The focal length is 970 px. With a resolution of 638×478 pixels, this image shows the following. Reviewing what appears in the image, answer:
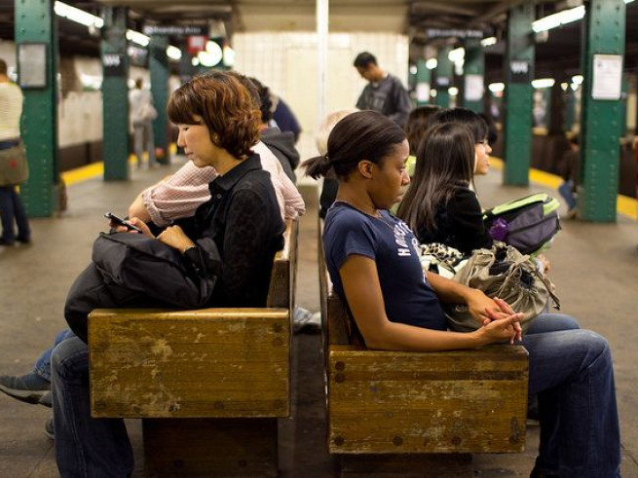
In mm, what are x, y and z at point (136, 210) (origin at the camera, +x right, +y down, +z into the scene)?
(-637, -99, 3381)

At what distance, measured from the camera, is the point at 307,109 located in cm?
1280

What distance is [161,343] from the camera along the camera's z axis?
2751 mm

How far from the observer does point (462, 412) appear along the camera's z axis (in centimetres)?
266

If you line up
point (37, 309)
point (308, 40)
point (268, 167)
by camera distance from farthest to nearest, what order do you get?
point (308, 40) → point (37, 309) → point (268, 167)

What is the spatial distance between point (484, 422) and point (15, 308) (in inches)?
161

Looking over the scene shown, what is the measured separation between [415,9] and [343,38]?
81.1 inches

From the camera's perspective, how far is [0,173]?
8.27 m

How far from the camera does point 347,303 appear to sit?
2.72 metres

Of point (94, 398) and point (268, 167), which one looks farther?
point (268, 167)

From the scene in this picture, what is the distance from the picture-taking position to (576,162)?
37.5 ft

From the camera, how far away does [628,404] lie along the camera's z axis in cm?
417

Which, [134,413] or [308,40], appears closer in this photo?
[134,413]

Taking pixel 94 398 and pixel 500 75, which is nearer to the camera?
pixel 94 398

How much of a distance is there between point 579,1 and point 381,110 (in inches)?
143

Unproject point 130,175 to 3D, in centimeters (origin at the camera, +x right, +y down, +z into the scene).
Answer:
(-314, -105, 1606)

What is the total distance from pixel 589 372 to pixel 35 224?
8027 mm

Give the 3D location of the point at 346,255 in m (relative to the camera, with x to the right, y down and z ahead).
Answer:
(0.07, 0.04, 2.54)

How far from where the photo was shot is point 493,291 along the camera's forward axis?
2789mm

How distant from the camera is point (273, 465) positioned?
10.1ft

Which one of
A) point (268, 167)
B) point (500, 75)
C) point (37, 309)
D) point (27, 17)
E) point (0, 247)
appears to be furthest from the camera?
point (500, 75)

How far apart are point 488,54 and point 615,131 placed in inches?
686

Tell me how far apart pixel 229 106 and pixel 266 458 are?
1111 mm
